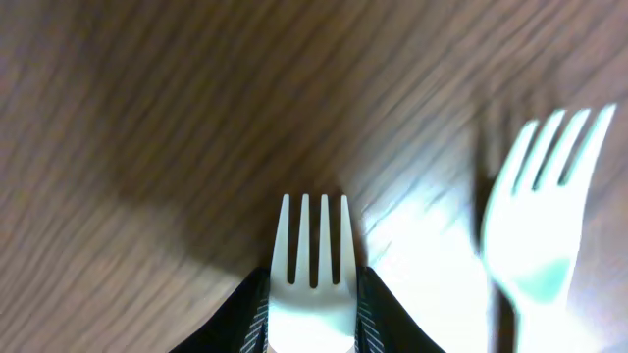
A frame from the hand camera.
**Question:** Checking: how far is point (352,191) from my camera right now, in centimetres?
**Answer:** 8.7 cm

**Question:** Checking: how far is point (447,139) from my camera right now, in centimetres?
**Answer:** 8.1 cm

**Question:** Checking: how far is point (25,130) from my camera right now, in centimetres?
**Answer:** 8.2 cm

